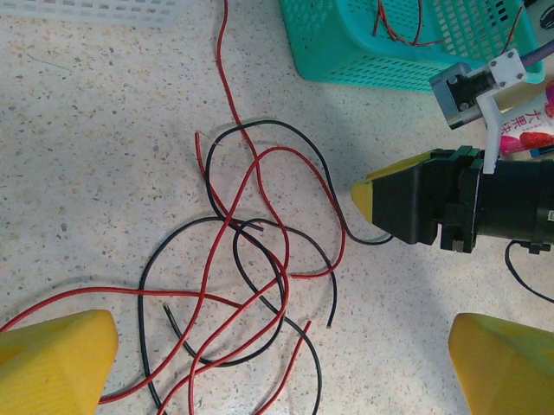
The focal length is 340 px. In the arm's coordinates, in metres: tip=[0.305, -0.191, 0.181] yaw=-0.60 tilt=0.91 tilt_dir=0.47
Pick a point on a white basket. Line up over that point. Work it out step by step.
White basket: pixel (154, 13)
Going straight down, the gripper lands at: (154, 315)
Error right in the picture ~ -0.031 m
Error up in the picture ~ 0.217 m
Picture right, in the arm's axes = (cos(yaw), sin(yaw)) = (cos(-0.60), sin(-0.60)) = (0.825, -0.565)
Picture up, in the arm's axes = (-sin(yaw), cos(yaw)) = (0.565, 0.825)
Move = error right * picture right + error up * picture up = -0.031 * (0.825, -0.565) + 0.217 * (0.565, 0.825) = (0.097, 0.197) m
New position = tip + move = (0.305, -0.191) + (0.097, 0.197) = (0.402, 0.006) m
Distance to move = sqrt(0.097**2 + 0.197**2) = 0.220 m
Lined up to begin with (within 0.02 m)? 0.220 >= 0.02, so no
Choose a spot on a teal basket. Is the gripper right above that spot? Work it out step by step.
Teal basket: pixel (335, 47)
Going straight down, the gripper lands at: (154, 315)
Error right in the picture ~ 0.108 m
Error up in the picture ~ 0.217 m
Picture right, in the arm's axes = (cos(yaw), sin(yaw)) = (cos(-0.60), sin(-0.60)) = (0.825, -0.565)
Picture up, in the arm's axes = (-sin(yaw), cos(yaw)) = (0.565, 0.825)
Move = error right * picture right + error up * picture up = 0.108 * (0.825, -0.565) + 0.217 * (0.565, 0.825) = (0.212, 0.118) m
New position = tip + move = (0.305, -0.191) + (0.212, 0.118) = (0.517, -0.073) m
Distance to move = sqrt(0.212**2 + 0.118**2) = 0.243 m
Lined up (within 0.02 m)? 0.243 >= 0.02, so no
